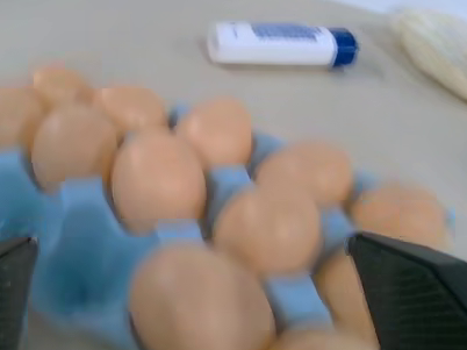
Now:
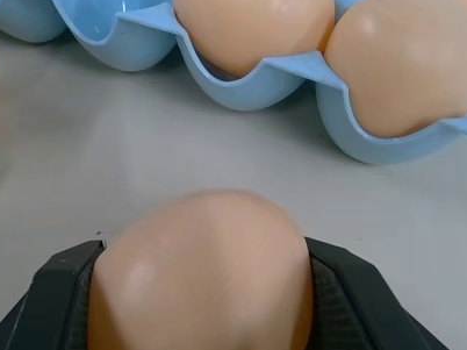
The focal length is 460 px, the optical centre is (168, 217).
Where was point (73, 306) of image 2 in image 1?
on the gripper
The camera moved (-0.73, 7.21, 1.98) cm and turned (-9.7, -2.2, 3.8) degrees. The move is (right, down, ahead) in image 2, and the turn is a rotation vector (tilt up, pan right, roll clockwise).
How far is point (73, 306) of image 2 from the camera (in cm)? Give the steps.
In image 1: it moves with the camera, so can't triangulate
Depth by eye ≈ 7.2 cm
